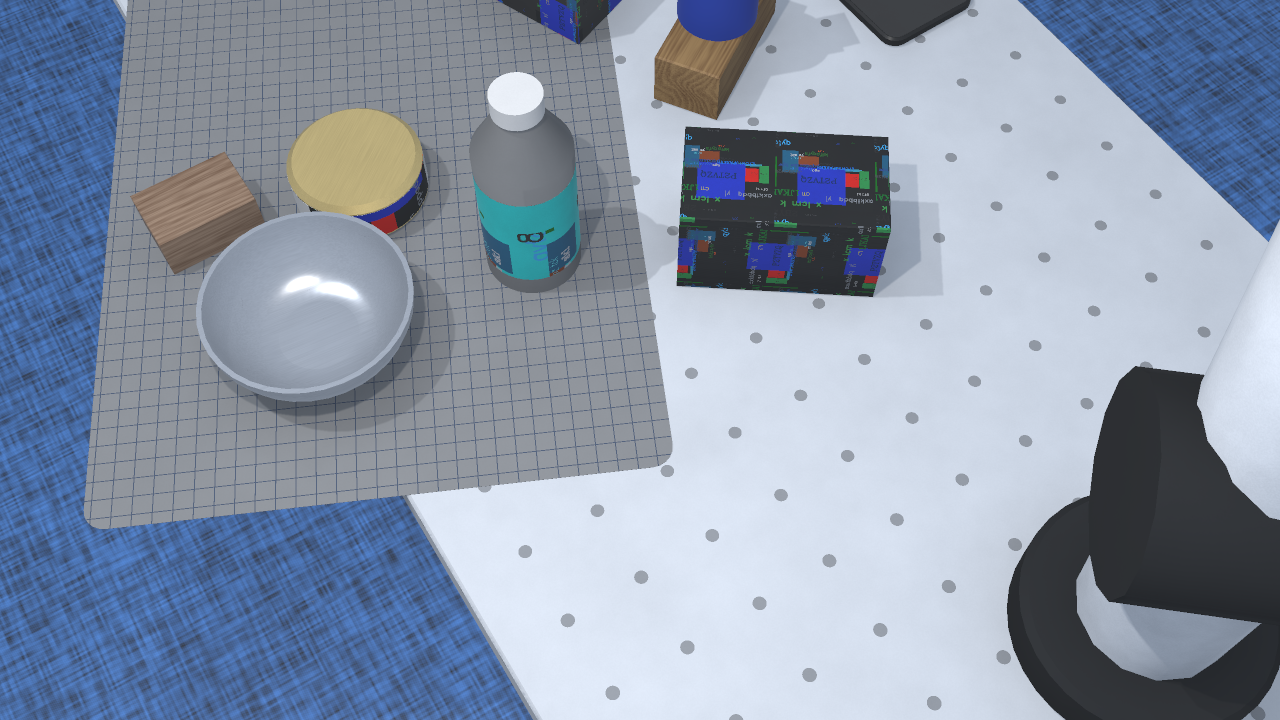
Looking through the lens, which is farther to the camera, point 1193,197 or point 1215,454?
point 1193,197

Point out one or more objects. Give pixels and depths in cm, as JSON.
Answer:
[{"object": "block", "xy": [198, 211], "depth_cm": 83.1}, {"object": "bowl", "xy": [306, 306], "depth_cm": 82.9}]

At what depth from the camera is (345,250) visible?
0.83 m

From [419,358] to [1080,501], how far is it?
0.39 metres

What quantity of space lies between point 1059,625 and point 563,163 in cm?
36.0

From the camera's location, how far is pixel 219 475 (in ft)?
2.55

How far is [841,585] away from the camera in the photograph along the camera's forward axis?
745 millimetres

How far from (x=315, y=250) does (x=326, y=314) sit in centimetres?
4.0

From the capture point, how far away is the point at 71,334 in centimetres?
177.0

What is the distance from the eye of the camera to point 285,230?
0.82 m

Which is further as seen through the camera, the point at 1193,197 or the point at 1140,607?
the point at 1193,197

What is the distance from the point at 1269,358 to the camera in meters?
0.50

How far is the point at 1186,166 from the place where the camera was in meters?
0.89

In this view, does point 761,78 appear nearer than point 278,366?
No

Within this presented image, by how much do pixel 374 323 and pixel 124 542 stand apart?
953 millimetres

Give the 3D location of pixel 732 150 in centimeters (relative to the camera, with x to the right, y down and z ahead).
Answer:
(5.5, -12.4, 80.4)

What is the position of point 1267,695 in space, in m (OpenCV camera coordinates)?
(0.329, 0.176, 0.714)

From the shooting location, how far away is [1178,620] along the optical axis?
620 mm
